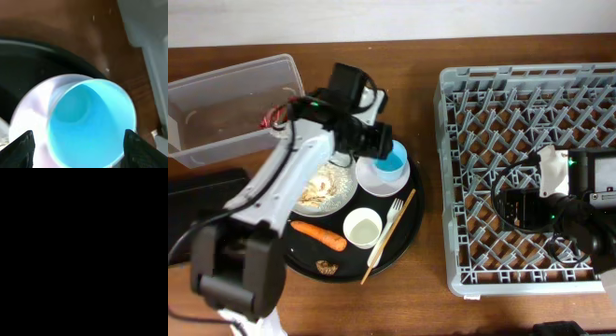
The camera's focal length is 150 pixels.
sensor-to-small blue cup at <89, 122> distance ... 21.3 centimetres
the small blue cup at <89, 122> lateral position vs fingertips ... right 1.3 centimetres
